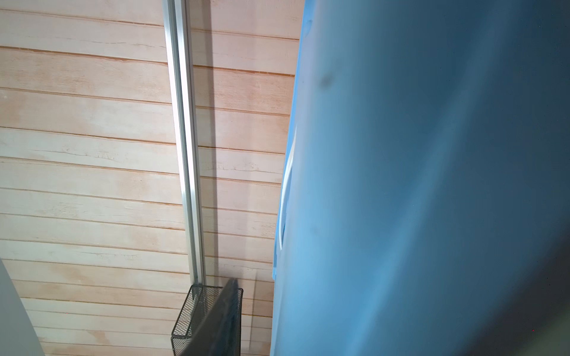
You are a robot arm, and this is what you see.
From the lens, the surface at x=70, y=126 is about 40.7 cm away.
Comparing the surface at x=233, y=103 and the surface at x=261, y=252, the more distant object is the surface at x=261, y=252.
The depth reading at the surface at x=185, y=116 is 35.4 cm.
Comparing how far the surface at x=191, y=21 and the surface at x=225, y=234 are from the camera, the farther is the surface at x=225, y=234.
